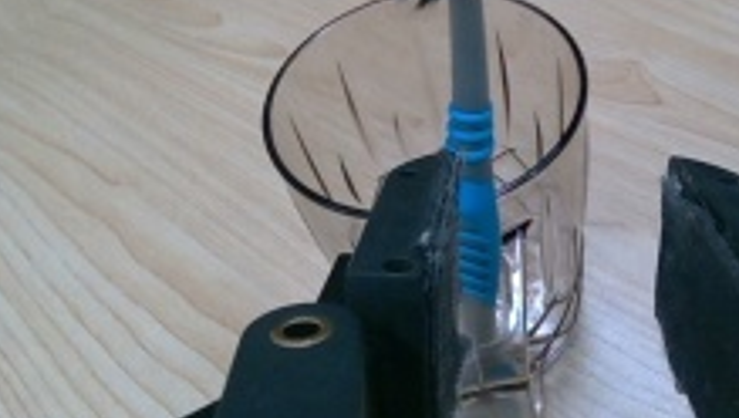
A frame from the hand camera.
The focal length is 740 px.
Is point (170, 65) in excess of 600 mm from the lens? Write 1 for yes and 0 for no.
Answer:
0
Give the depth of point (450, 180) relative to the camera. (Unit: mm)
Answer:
99 mm
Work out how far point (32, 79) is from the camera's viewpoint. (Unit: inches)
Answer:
15.3 in
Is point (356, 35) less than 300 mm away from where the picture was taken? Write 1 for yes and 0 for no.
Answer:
1
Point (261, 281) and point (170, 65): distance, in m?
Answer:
0.145 m
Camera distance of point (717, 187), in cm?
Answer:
8.6 cm
